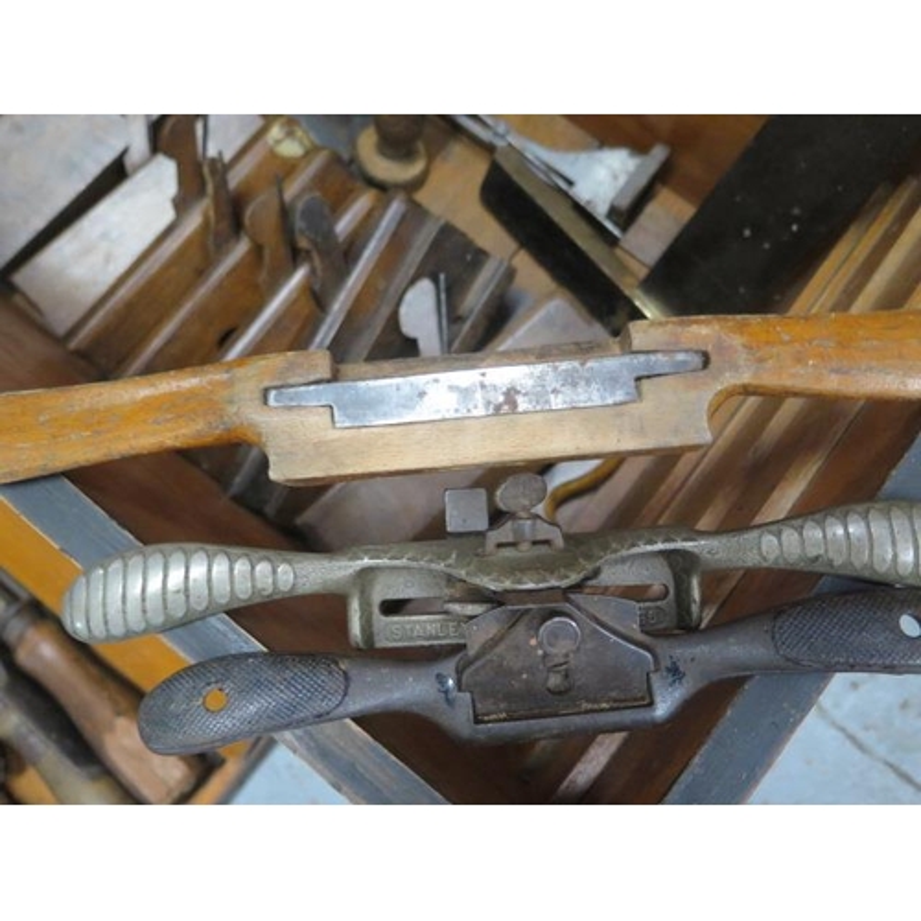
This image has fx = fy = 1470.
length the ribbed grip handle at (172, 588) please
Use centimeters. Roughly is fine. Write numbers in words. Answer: Seven centimetres
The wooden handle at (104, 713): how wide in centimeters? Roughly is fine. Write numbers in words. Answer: Three centimetres
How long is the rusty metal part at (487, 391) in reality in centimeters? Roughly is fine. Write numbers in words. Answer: Thirteen centimetres
